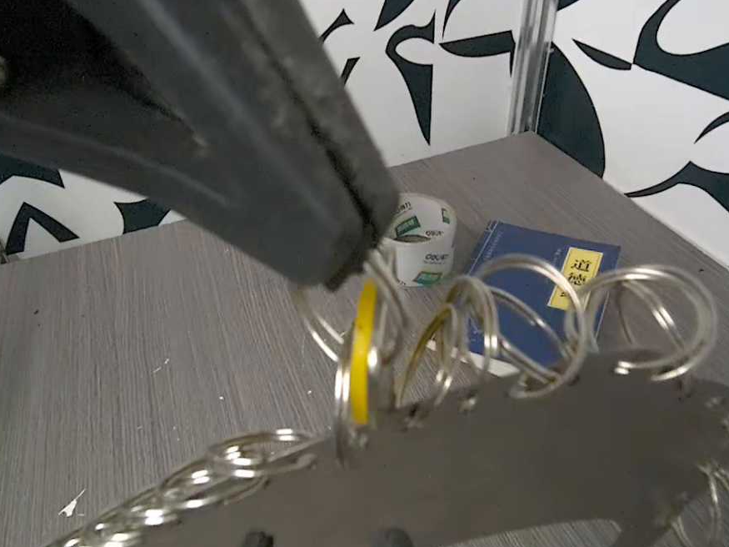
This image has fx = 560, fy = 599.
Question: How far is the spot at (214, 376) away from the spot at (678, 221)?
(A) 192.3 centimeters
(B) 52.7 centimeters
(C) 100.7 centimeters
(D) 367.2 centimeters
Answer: B

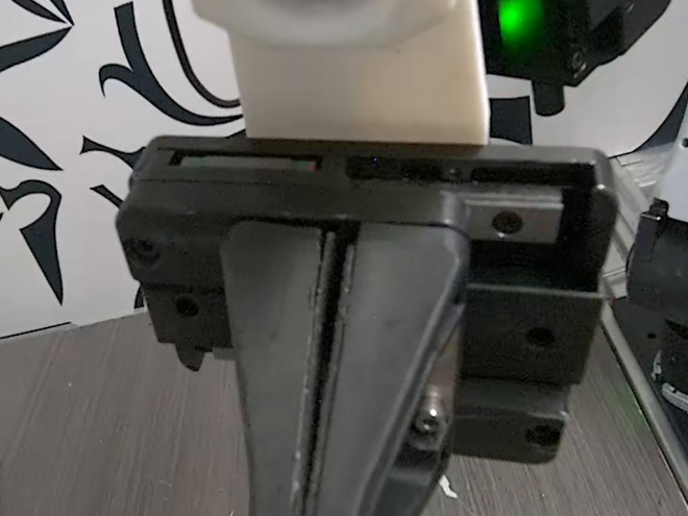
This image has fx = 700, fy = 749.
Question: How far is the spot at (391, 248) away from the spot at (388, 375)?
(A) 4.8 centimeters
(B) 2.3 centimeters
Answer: B

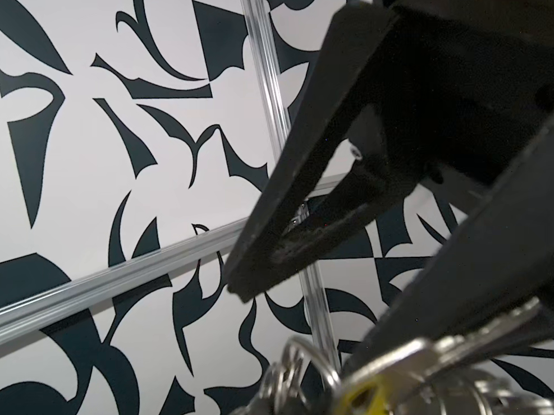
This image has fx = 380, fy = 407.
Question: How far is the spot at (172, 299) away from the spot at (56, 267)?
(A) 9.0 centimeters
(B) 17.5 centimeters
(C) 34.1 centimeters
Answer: B

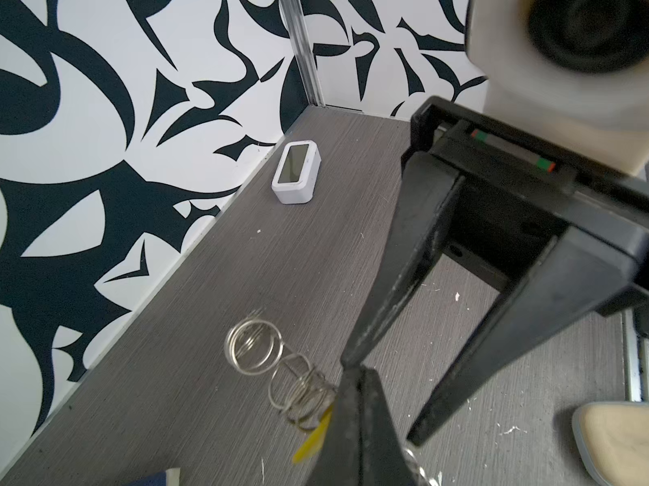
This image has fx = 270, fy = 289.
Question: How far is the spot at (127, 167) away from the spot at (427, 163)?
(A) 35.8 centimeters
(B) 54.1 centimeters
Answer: B

